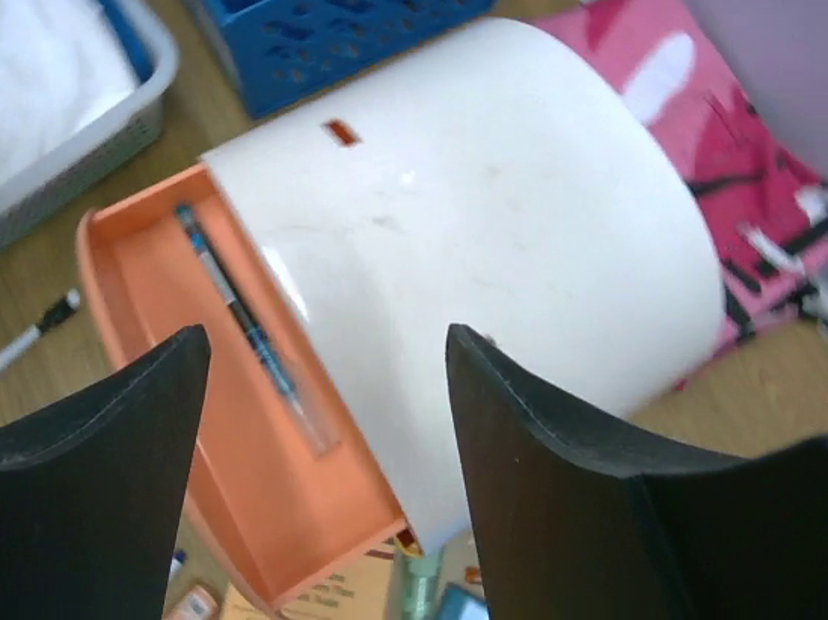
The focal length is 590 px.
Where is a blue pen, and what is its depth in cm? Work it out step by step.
Pixel: (312, 427)
Edges: (176, 207), (327, 450)
Size in pixels = √((327 - 176)² + (450 - 207)²) = 286 px
Physical size ≈ 14.1 cm
Distance = focal length · physical size / size in pixels = 590 · 14.1 / 286 = 29.1 cm
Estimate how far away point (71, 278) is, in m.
0.488
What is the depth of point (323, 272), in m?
0.219
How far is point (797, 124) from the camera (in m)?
0.449
